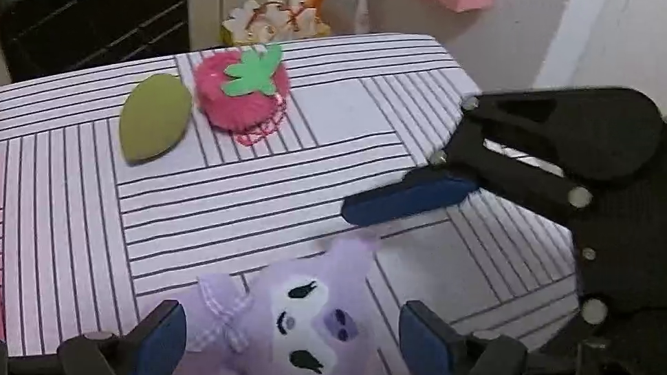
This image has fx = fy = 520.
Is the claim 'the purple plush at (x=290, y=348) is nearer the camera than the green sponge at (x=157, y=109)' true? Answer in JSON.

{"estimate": "yes"}

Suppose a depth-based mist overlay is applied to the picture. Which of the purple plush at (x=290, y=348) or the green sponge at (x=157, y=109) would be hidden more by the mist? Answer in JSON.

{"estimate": "the green sponge"}

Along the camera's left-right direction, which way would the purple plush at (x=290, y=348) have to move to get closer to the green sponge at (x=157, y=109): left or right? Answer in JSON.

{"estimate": "left"}

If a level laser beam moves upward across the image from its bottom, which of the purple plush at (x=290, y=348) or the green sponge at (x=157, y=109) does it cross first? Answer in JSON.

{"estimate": "the purple plush"}

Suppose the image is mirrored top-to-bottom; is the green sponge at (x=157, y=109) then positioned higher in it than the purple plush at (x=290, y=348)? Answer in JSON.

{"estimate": "no"}

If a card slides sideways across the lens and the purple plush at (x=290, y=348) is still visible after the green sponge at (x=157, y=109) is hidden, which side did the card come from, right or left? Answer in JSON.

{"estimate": "left"}

